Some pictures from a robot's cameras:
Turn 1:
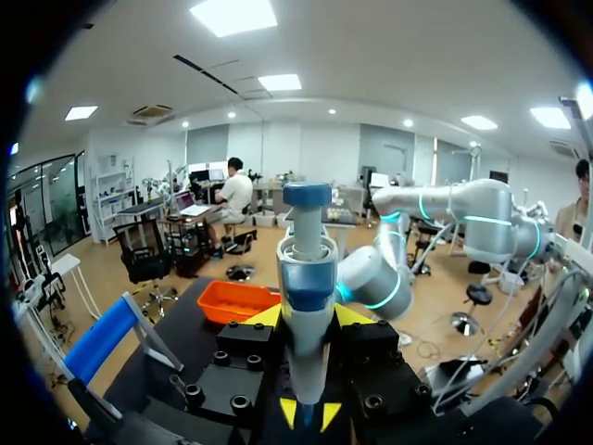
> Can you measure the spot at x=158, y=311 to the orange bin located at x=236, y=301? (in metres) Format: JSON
{"answer_m": 1.46}
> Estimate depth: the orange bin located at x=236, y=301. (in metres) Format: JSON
{"answer_m": 0.71}
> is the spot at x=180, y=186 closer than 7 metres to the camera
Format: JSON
{"answer": true}
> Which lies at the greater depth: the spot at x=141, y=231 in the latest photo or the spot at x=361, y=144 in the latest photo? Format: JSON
{"answer": "spot at x=361, y=144 in the latest photo"}
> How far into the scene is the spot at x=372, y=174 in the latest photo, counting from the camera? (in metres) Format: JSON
{"answer_m": 4.84}
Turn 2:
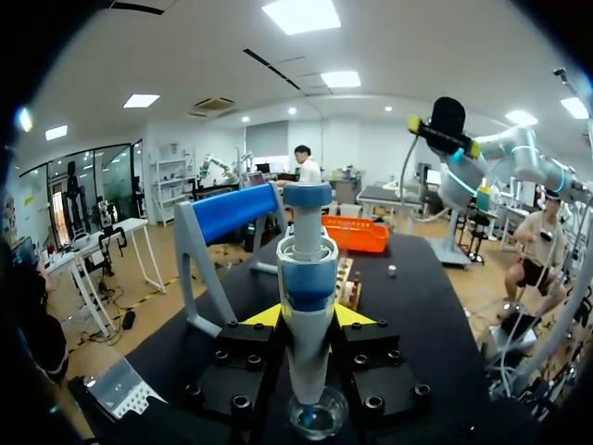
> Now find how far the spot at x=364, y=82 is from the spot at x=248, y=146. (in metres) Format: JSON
{"answer_m": 4.64}
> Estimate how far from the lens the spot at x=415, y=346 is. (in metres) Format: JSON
{"answer_m": 0.30}
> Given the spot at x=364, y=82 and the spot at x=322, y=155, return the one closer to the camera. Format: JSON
{"answer": "spot at x=364, y=82"}
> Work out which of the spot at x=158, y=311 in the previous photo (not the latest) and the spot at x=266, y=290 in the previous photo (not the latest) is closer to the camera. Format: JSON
{"answer": "spot at x=266, y=290 in the previous photo (not the latest)"}
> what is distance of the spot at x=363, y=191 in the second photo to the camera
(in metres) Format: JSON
{"answer_m": 2.36}
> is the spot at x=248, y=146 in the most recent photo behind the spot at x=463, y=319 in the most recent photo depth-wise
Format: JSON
{"answer": true}
